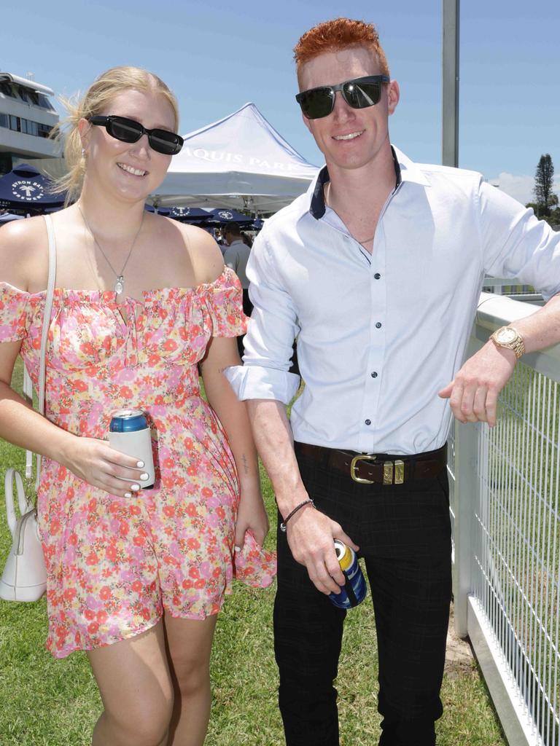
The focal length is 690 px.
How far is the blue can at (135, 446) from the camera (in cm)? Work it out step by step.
Endpoints: (133, 410), (141, 489)
True size: about 20.2 cm
Apparent size = sqrt((141 - 133)^2 + (489 - 410)^2) = 79 px
Depth = focal length * true size / apparent size = 690 * 20.2 / 79 = 176.4 cm
